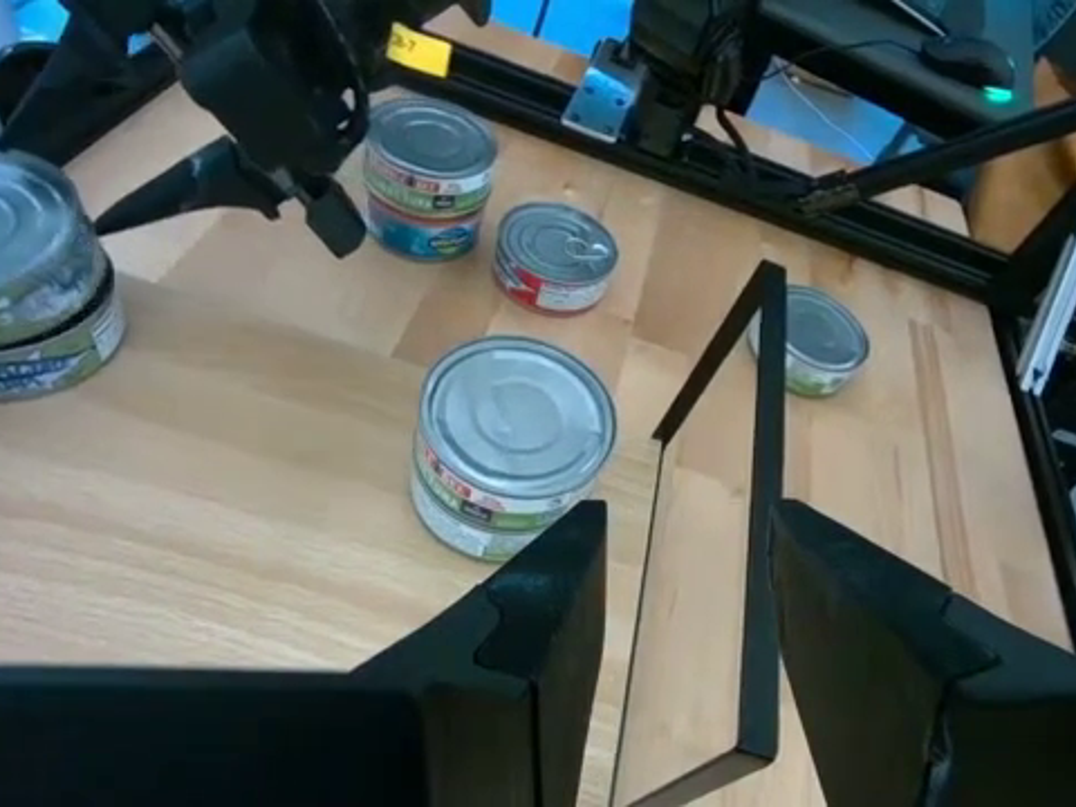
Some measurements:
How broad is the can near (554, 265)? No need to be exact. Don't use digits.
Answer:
eighty millimetres
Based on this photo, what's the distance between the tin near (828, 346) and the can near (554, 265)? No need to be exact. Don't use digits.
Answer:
two hundred six millimetres
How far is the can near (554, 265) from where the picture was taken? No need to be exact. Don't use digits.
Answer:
four hundred ninety-nine millimetres
